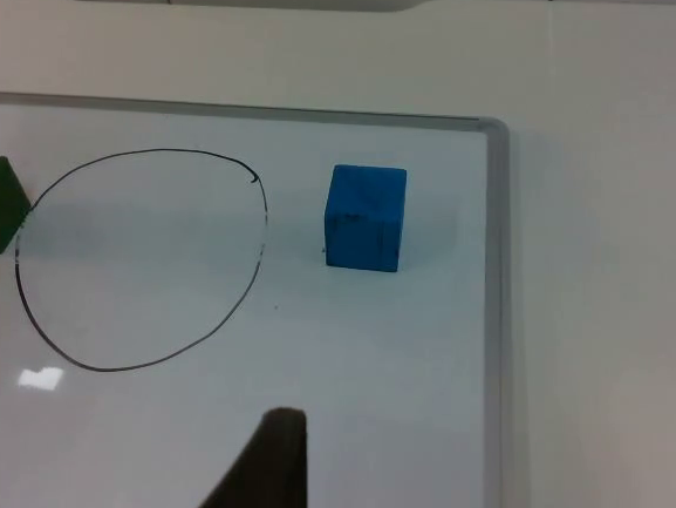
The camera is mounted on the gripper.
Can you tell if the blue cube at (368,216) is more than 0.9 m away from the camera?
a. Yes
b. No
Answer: b.
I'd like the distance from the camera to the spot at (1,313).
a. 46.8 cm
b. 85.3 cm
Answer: a.
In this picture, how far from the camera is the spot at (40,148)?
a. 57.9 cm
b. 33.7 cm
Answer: a.
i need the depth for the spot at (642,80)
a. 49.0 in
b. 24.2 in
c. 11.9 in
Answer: b.
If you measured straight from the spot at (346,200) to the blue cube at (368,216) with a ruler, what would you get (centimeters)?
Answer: 2.0 cm
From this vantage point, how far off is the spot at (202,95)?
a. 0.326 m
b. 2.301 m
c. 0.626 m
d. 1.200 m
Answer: c.
